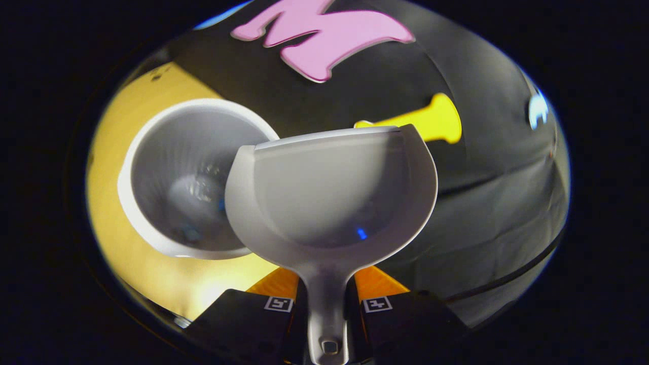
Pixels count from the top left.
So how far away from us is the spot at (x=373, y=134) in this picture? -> 0.155 meters
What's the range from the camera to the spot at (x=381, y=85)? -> 0.265 meters
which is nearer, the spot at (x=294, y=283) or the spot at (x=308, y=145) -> the spot at (x=294, y=283)
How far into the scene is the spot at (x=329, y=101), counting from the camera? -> 0.329 meters
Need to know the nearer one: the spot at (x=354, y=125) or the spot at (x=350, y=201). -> the spot at (x=350, y=201)
